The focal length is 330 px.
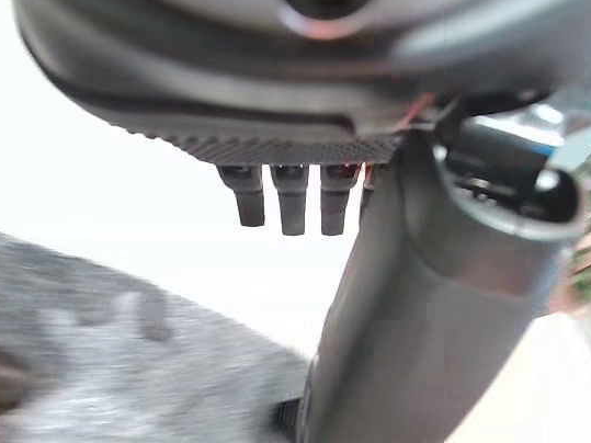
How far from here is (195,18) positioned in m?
0.047

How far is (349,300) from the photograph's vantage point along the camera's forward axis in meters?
0.070

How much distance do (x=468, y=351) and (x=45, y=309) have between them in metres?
0.494

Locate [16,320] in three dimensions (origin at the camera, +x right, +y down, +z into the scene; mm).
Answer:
(-319, 115, 400)

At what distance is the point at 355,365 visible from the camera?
0.069 m

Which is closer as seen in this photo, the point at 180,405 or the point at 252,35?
the point at 252,35

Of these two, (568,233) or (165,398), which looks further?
(165,398)

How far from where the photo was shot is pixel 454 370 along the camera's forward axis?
6.0cm

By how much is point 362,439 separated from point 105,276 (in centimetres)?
46.3

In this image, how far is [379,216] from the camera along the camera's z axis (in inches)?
2.42

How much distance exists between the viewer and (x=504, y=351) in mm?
58

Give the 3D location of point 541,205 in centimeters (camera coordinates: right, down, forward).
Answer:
(3.9, -0.3, 5.1)

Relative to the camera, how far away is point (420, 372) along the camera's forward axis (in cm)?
6.2

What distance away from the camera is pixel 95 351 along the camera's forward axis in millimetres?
431

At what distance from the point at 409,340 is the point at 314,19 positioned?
54 mm

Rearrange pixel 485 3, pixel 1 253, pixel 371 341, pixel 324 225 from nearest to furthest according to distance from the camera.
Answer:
pixel 485 3, pixel 371 341, pixel 324 225, pixel 1 253

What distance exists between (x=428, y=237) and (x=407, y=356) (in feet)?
0.084

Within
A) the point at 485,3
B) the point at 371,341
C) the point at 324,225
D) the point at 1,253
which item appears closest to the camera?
the point at 485,3

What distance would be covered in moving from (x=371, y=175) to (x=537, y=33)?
0.092 m

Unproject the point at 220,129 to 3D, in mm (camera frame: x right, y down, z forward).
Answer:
(-14, -17, 64)

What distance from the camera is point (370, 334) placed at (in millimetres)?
64

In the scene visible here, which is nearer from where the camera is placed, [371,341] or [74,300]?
[371,341]

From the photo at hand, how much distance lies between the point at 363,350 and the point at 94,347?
1.546 feet
